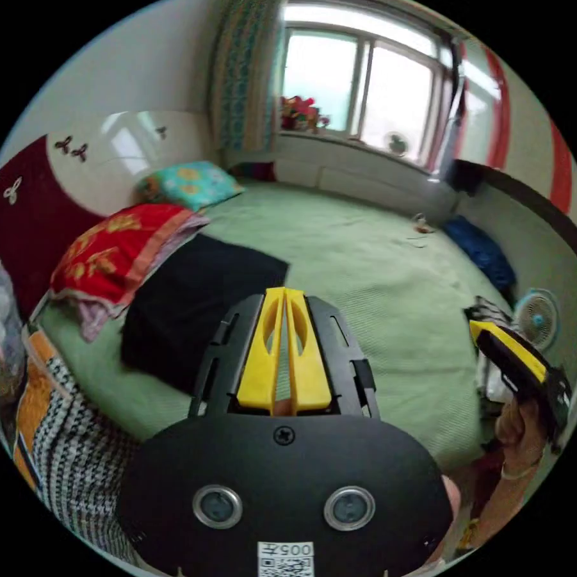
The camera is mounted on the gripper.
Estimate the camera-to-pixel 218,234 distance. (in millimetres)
About 698 mm.
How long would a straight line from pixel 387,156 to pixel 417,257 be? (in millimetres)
About 1079 mm.
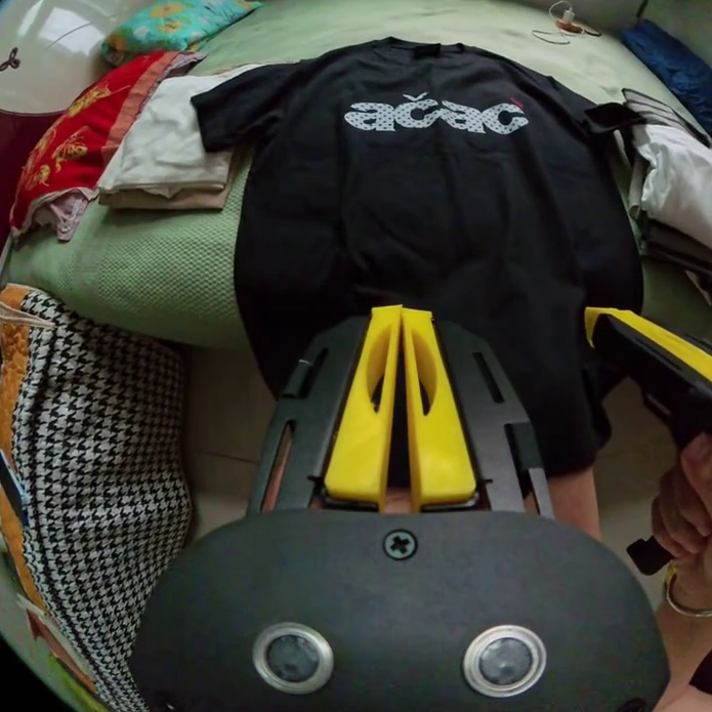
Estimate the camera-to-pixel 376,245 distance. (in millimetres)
About 336 mm.
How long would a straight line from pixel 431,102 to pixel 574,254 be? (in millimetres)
About 350 mm.
